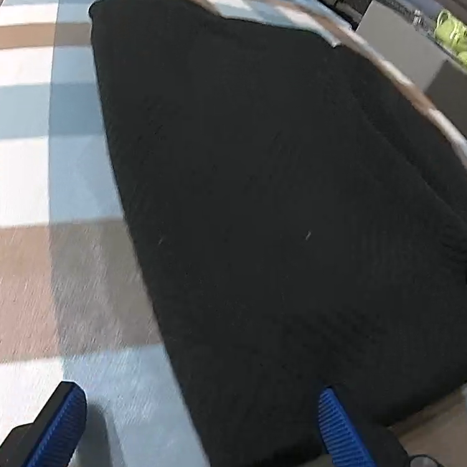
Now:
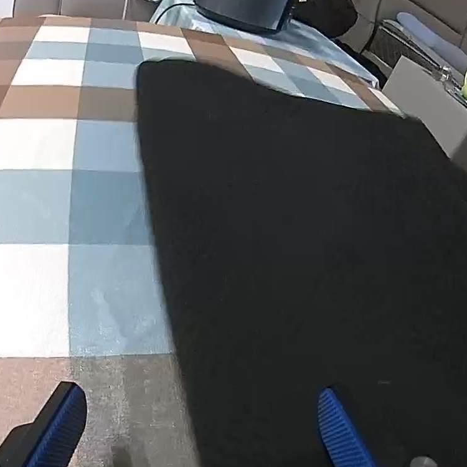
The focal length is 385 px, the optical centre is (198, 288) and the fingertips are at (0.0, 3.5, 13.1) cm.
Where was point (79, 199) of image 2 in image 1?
[55, 106]
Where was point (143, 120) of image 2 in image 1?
[101, 39]
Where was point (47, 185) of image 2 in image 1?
[26, 97]
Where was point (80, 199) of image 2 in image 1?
[56, 106]
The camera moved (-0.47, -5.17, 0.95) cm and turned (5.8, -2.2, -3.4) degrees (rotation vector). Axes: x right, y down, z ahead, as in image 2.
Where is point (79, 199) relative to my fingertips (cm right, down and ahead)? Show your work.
In image 1: (55, 106)
Lens distortion: too large to triangulate
Estimated depth ≈ 24.7 cm
Right of the camera ≈ -8.1 cm
Down from the camera ≈ -6.0 cm
From the fingertips = (right, down, depth) - fingertips = (-8.1, -6.0, 24.7) - (0.0, 3.5, 13.1) = (-8.1, -9.5, 11.6) cm
Between the fingers? no
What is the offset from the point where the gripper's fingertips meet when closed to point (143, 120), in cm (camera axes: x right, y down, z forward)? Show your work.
In image 1: (101, 39)
Lens distortion: too large to triangulate
Estimated depth ≈ 31.3 cm
Right of the camera ≈ -4.9 cm
Down from the camera ≈ -14.8 cm
From the fingertips = (right, down, depth) - fingertips = (-4.9, -14.8, 31.3) - (0.0, 3.5, 13.1) = (-4.9, -18.3, 18.2) cm
Between the fingers? no
